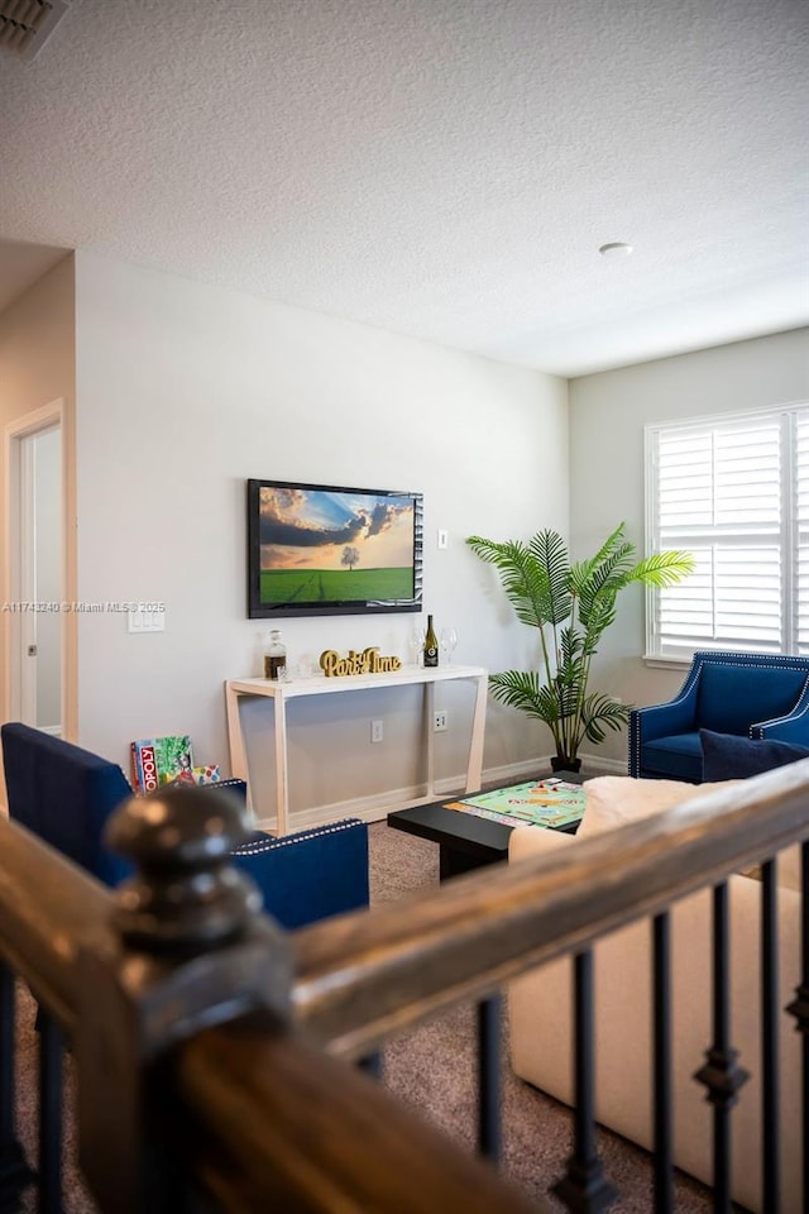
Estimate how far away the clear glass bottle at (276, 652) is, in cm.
428.9
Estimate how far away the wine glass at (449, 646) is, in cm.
513.3
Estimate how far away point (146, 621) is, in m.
3.936
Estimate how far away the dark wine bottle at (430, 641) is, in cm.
500.0
